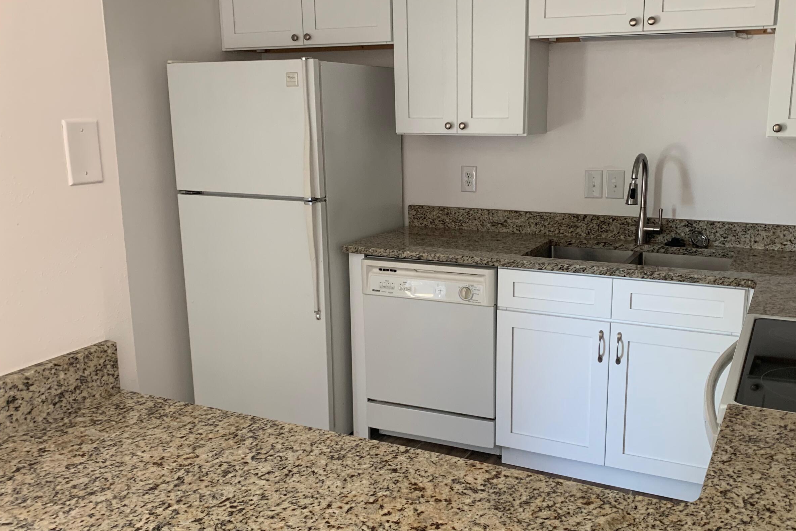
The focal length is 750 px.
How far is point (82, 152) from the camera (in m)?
1.480
